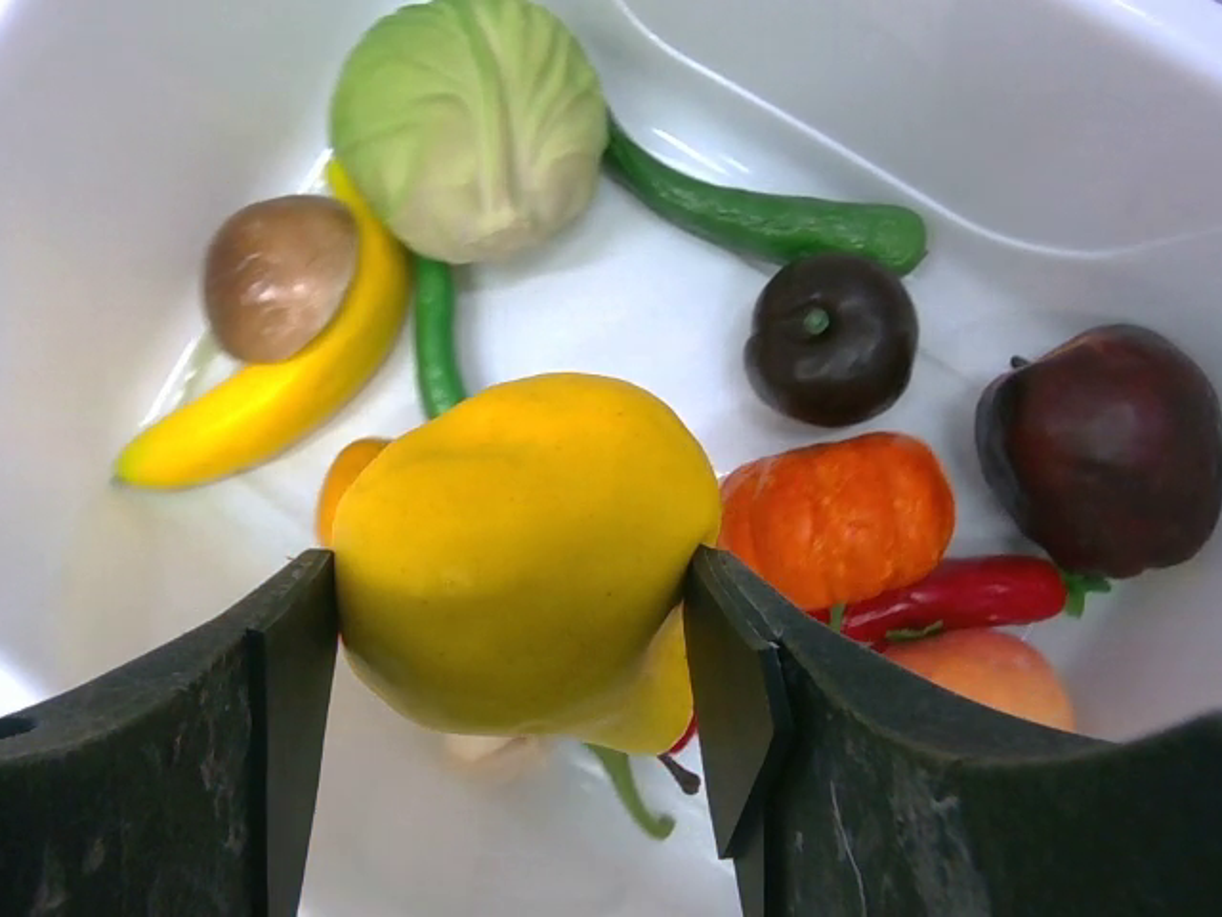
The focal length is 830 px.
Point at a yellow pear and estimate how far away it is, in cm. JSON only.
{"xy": [524, 520], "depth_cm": 12.4}
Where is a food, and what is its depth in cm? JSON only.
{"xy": [1104, 449], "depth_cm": 26.0}
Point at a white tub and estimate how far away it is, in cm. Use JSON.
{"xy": [1114, 142], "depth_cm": 22.7}
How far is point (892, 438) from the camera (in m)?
0.28
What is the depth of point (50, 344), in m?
0.30
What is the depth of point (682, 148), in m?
0.34
